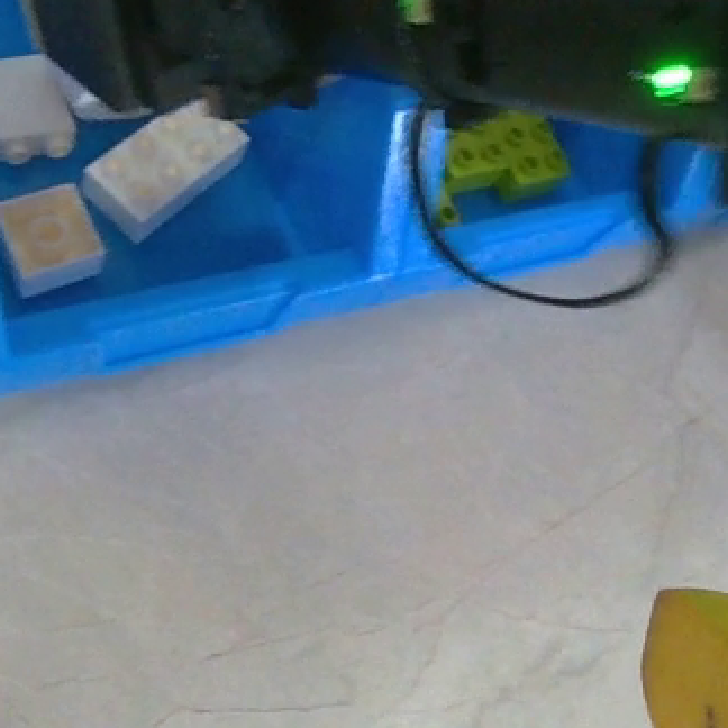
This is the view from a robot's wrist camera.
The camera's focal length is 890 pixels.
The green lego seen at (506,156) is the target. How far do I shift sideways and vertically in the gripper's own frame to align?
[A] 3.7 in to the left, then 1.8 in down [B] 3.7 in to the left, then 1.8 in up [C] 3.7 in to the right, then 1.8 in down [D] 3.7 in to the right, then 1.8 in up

C

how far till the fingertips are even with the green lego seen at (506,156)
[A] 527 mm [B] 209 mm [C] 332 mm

C

